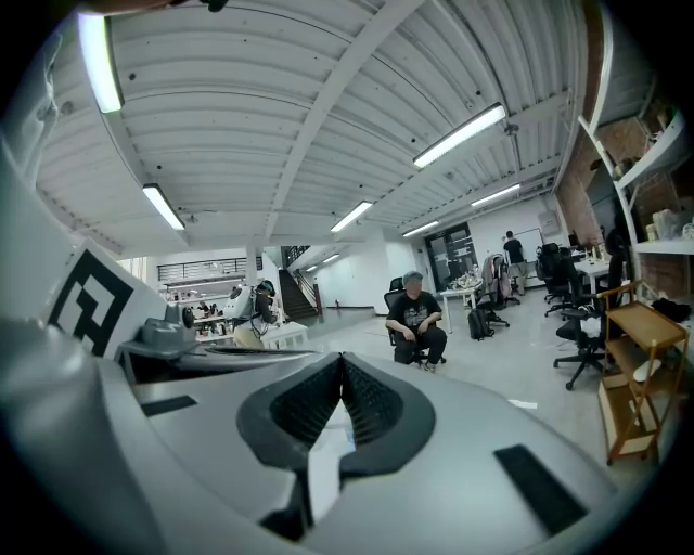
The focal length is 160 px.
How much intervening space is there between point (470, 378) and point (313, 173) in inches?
123.21

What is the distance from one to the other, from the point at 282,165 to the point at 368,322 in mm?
4302

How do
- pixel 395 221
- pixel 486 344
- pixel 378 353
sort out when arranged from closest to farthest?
1. pixel 486 344
2. pixel 378 353
3. pixel 395 221

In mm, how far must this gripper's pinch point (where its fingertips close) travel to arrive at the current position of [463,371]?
2083

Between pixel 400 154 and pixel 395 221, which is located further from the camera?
pixel 395 221

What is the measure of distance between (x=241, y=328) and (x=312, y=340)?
229.9 centimetres

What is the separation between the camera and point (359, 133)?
1518 millimetres

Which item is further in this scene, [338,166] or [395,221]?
[395,221]

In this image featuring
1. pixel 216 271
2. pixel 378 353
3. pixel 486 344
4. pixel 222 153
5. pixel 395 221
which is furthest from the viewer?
pixel 395 221

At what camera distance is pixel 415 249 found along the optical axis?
5.09 m

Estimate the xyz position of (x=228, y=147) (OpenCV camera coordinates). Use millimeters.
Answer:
(-1258, -1362, 1268)

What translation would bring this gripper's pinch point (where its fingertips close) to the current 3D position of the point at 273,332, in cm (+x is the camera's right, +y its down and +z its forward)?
(-90.8, 69.2, 183.1)

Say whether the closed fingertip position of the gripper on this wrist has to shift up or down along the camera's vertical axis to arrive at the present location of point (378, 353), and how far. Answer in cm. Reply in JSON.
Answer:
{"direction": "down", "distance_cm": 121.6}

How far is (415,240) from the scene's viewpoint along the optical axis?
520.7 cm

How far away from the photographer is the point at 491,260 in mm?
2136

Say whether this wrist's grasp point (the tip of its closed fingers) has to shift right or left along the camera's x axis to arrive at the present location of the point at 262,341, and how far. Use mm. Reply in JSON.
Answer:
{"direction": "left", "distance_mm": 958}

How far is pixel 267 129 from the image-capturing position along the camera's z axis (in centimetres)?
122.6

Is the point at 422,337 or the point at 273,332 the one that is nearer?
the point at 422,337

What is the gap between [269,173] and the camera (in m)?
1.89

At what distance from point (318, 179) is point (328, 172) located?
0.20 m

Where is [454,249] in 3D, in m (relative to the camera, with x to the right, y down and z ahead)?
(3.318, -0.741, 4.380)

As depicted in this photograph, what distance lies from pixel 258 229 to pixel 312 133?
2.78 metres

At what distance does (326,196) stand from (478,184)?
333.8 centimetres

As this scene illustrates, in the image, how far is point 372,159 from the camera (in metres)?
1.99

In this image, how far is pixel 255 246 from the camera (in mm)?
3661

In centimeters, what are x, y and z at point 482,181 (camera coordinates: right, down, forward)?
(292.9, -199.0, 261.0)

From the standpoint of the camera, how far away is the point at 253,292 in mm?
1921
